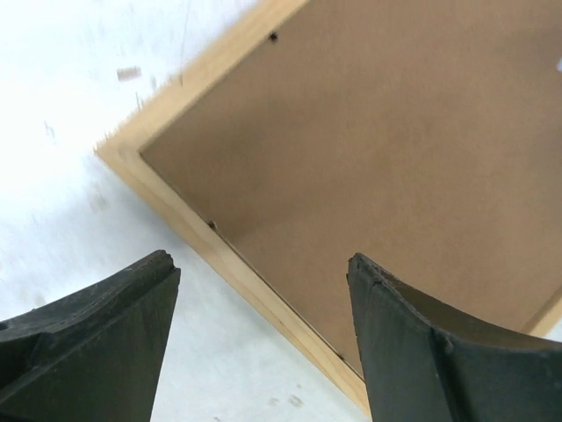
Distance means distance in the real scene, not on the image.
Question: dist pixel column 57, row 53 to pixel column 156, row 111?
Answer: 5.5 centimetres.

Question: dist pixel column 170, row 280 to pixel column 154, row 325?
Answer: 2.1 centimetres.

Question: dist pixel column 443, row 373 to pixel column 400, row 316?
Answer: 2.2 centimetres.

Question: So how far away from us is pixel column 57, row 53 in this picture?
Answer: 18.9 centimetres.

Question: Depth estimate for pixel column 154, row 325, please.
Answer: 11.9 centimetres.

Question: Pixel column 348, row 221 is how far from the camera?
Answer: 25.4 centimetres.

